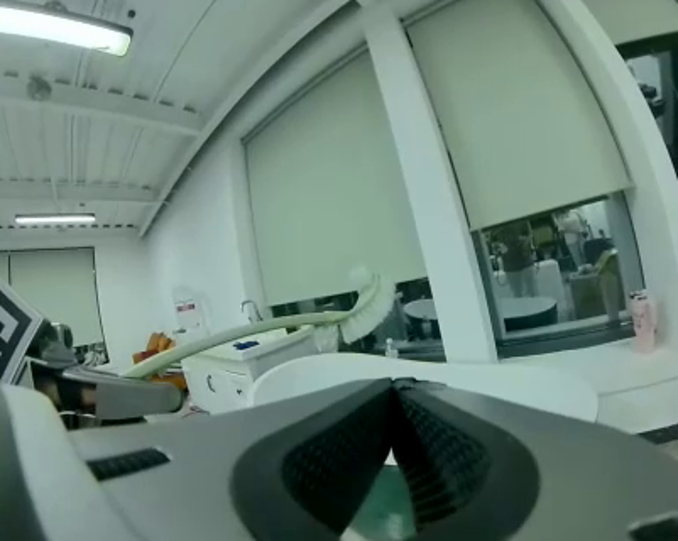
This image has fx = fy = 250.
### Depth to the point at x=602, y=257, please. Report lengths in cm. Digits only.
88.4

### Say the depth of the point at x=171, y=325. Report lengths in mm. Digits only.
3847

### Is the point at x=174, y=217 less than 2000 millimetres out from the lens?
no

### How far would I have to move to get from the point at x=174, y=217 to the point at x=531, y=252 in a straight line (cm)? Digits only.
403.1

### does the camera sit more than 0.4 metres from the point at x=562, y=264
yes

